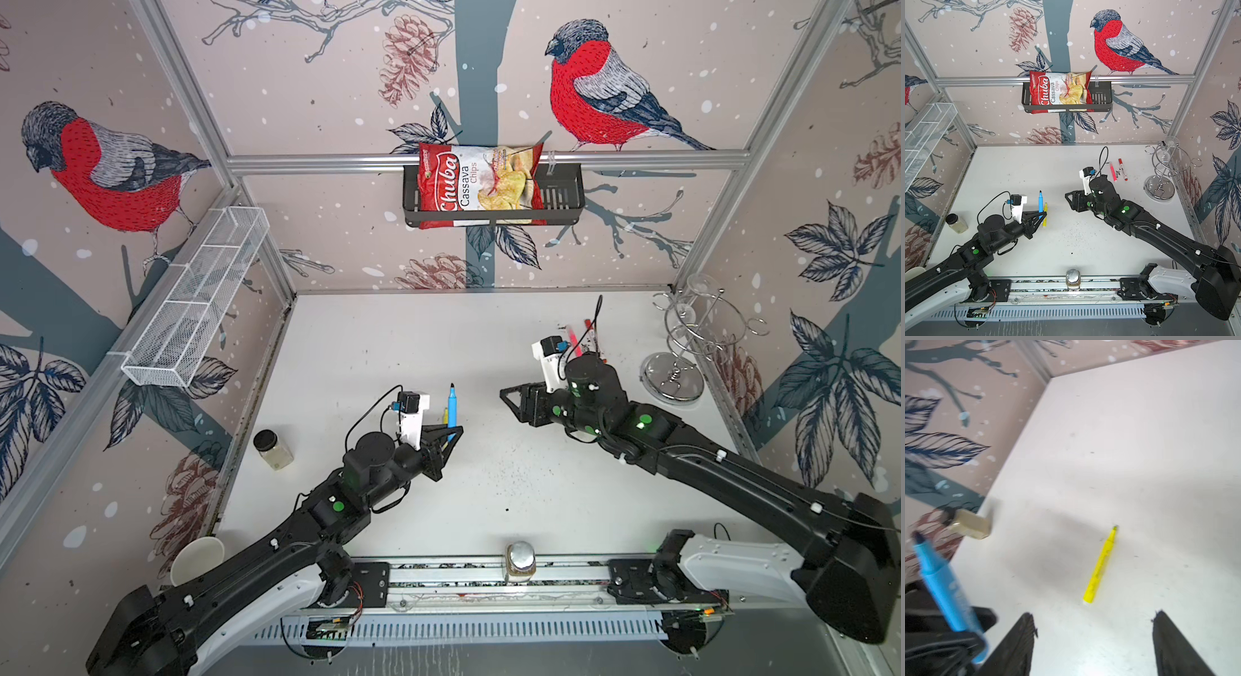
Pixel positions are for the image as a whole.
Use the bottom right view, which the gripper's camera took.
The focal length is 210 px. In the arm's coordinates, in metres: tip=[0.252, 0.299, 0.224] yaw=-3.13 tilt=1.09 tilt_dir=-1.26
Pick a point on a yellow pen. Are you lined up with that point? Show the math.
Yellow pen: at (1100, 568)
Going straight down, the gripper lands at: (1177, 630)
Error right in the image ≈ -0.097 m
Error up in the image ≈ 0.082 m
Image right, in the arm's axes = (cos(yaw), sin(yaw)) = (cos(-3.13), sin(-3.13)) = (-1.000, -0.012)
Image up, in the arm's axes = (-sin(yaw), cos(yaw)) = (0.012, -1.000)
Move = error right × image right + error up × image up = -0.097 × (-1.000, -0.012) + 0.082 × (0.012, -1.000) = (0.098, -0.081) m
New position = tip + move = (0.252, 0.299) + (0.098, -0.081) = (0.350, 0.218) m
Length of the move = √(0.098² + (-0.081)²) = 0.127 m
Lined up (within 0.02 m)? 0.127 ≥ 0.02, so no
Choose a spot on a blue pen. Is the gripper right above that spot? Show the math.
Blue pen: at (943, 587)
Going straight down, the gripper lands at: (1177, 630)
Error right in the image ≈ -0.135 m
Error up in the image ≈ 0.027 m
Image right, in the arm's axes = (cos(yaw), sin(yaw)) = (cos(-3.13), sin(-3.13)) = (-1.000, -0.012)
Image up, in the arm's axes = (-sin(yaw), cos(yaw)) = (0.012, -1.000)
Move = error right × image right + error up × image up = -0.135 × (-1.000, -0.012) + 0.027 × (0.012, -1.000) = (0.135, -0.025) m
New position = tip + move = (0.252, 0.299) + (0.135, -0.025) = (0.387, 0.274) m
Length of the move = √(0.135² + (-0.025)²) = 0.137 m
Lined up (within 0.02 m)? 0.137 ≥ 0.02, so no
